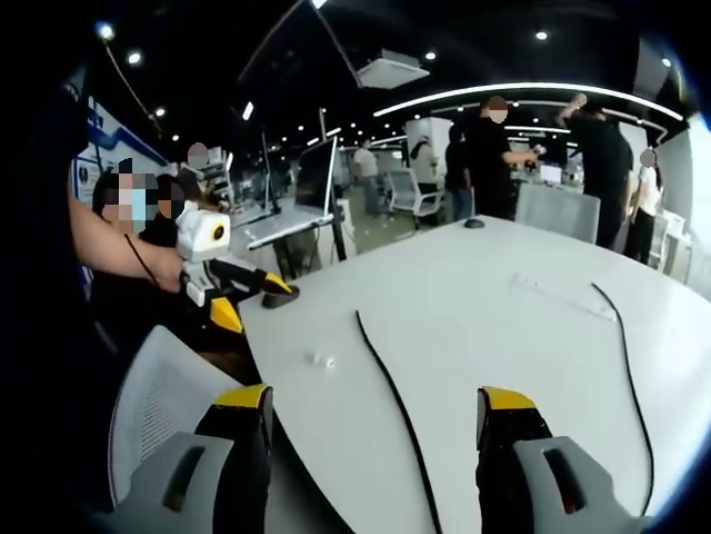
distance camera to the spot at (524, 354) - 300mm
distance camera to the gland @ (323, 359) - 362mm
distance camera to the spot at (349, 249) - 2434mm
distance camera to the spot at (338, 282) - 617mm
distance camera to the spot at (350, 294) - 553mm
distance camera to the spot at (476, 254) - 676mm
